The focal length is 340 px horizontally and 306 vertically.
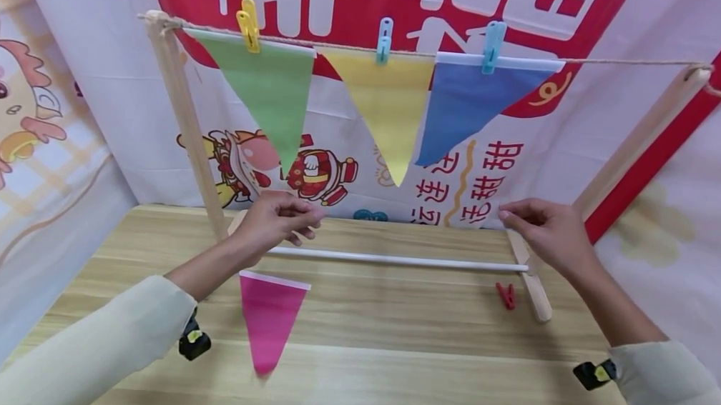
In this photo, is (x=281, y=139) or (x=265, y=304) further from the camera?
(x=265, y=304)

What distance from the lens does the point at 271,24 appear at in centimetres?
49.7

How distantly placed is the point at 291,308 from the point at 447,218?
0.39m

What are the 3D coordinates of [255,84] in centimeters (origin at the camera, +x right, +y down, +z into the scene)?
(-12.6, -15.7, 40.8)

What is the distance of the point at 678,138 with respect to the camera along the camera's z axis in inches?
21.57

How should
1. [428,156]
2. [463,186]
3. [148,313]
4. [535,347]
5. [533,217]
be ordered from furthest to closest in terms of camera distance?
[463,186] > [535,347] > [533,217] > [428,156] > [148,313]

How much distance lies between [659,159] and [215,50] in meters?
0.73

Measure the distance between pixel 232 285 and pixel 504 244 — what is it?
1.857ft

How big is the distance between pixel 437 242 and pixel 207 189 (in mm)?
469

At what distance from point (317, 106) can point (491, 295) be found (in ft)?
1.64

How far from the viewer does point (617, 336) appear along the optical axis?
389mm

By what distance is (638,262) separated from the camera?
646 millimetres

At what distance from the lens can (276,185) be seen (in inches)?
28.32

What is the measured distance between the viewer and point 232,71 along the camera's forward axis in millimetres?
395

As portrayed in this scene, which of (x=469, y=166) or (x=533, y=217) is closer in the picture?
(x=533, y=217)

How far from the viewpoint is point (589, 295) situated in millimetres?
405

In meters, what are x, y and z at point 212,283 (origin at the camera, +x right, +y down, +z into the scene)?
(-0.180, 0.110, 0.430)

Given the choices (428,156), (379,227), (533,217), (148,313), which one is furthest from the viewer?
(379,227)

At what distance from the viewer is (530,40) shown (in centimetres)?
46.7

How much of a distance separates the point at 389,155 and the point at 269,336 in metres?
0.38

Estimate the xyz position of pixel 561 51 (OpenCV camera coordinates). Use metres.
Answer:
(0.286, -0.238, 0.472)

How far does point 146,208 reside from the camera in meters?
0.74

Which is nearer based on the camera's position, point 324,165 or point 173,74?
point 173,74
